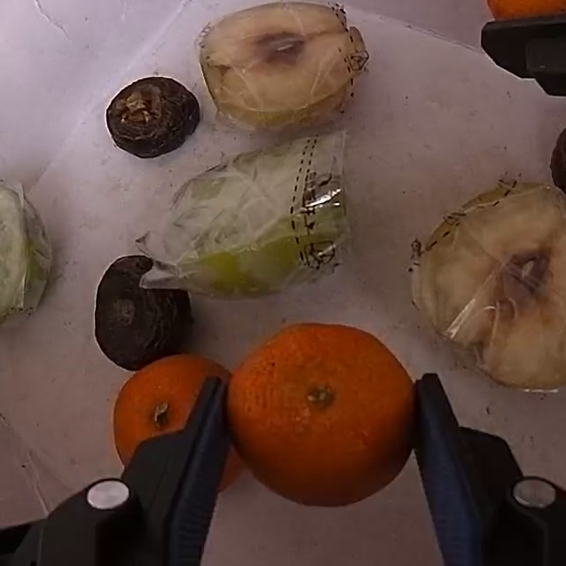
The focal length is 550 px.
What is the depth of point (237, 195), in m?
0.16
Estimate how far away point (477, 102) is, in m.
0.21
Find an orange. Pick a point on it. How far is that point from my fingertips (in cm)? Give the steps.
Where the fingertips would meet: at (320, 399), depth ≈ 13.1 cm
Orange: at (322, 400), depth ≈ 10.2 cm
Ahead = object depth - fingertip depth = 10.2 - 13.1 = -2.9 cm
Right of the fingertips ≈ 0.0 cm
Down from the fingertips ≈ -0.7 cm
Total distance = √(ahead² + right² + down²) = √((-2.9)² + 0.0² + (-0.7)²) = 3.0 cm
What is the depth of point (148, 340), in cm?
16.6
